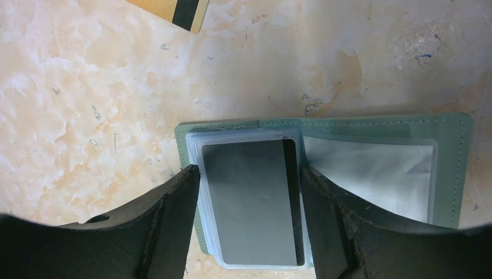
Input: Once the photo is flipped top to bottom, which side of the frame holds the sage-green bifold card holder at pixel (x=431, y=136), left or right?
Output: right
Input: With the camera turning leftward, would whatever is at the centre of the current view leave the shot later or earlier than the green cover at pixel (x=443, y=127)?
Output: later
